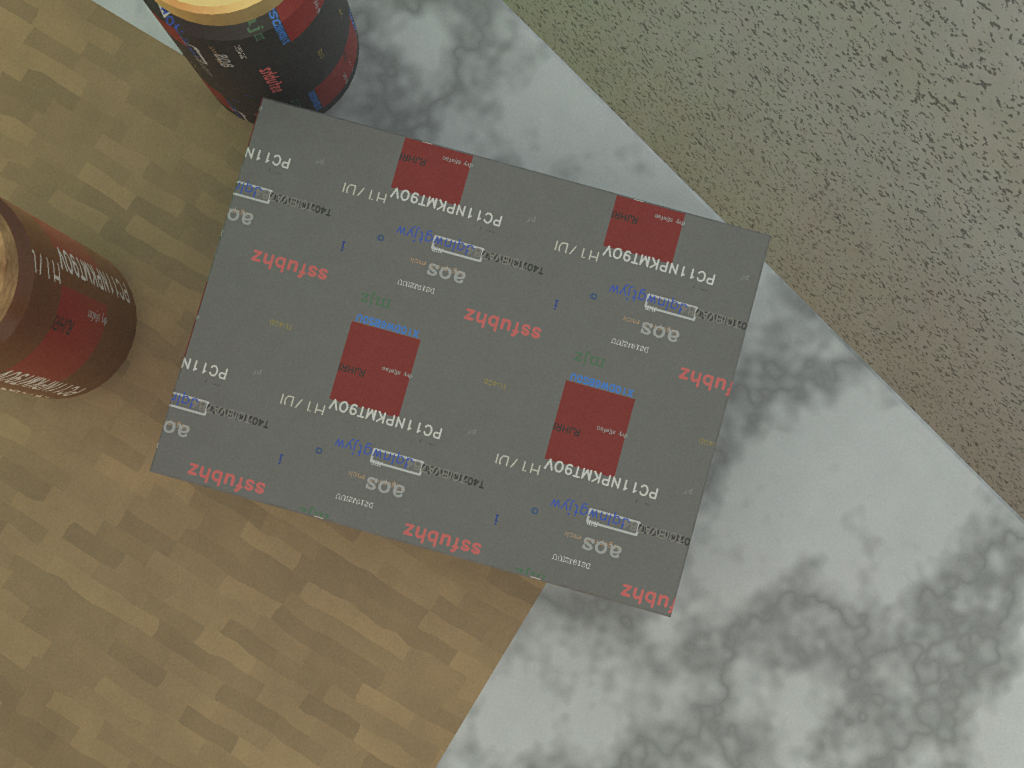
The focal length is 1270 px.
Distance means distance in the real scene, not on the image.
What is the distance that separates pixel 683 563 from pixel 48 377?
0.26 metres

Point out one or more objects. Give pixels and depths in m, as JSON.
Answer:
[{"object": "box", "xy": [463, 356], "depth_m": 0.504}]

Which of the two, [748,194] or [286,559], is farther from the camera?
[748,194]

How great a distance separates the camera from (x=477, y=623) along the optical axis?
554 mm

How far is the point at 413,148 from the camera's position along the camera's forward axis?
51.2 cm

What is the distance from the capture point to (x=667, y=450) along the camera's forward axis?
501 millimetres

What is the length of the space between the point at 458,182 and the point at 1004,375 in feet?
1.48

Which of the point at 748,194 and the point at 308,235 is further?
the point at 748,194

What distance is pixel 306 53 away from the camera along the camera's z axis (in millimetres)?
498

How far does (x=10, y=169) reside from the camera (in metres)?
0.57

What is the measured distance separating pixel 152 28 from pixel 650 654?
1.182 feet

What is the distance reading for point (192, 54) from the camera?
0.49 meters

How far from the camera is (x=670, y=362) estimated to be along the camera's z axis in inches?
19.85

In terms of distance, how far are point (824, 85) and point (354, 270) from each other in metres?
0.32

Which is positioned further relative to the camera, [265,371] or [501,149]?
[501,149]

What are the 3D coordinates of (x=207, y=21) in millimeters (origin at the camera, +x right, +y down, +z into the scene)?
(-108, -128, 448)

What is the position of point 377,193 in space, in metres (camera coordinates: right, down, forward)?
(-0.054, -0.077, 0.510)

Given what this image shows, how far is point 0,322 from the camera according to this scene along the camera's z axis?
0.43 meters
